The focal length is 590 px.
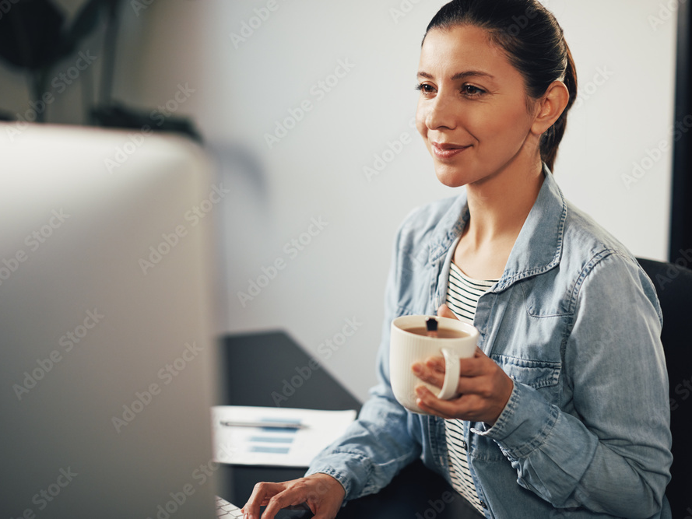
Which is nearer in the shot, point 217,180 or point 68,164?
point 68,164

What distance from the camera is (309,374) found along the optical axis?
140 cm

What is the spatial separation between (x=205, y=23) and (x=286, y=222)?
0.85 meters

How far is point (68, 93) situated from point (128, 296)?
2.48 metres

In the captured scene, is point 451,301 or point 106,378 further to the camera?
point 451,301

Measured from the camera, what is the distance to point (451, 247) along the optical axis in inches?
43.5

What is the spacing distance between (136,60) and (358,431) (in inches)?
78.0

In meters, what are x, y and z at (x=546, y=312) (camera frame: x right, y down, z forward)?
(0.30, 0.08, 0.88)

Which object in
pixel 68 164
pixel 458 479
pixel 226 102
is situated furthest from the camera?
pixel 226 102

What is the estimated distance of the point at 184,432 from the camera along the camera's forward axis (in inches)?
13.3

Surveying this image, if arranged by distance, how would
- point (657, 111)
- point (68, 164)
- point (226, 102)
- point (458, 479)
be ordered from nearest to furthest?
point (68, 164) < point (458, 479) < point (657, 111) < point (226, 102)

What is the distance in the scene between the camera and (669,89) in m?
1.68

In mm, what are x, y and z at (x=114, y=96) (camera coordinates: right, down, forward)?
(-947, -667, 2412)

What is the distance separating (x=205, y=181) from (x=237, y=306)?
2239 millimetres

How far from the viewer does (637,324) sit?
2.59 ft

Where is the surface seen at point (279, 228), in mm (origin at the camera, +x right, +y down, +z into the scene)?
(-278, -130, 2440)

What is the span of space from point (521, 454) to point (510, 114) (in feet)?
1.70

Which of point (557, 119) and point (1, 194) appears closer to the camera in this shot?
point (1, 194)

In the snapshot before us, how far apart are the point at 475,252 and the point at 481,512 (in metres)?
0.44

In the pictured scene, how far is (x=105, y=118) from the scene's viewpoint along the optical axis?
7.83 ft

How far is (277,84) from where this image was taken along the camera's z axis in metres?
2.34

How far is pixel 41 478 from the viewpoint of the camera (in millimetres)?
340

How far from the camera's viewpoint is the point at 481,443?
35.6 inches
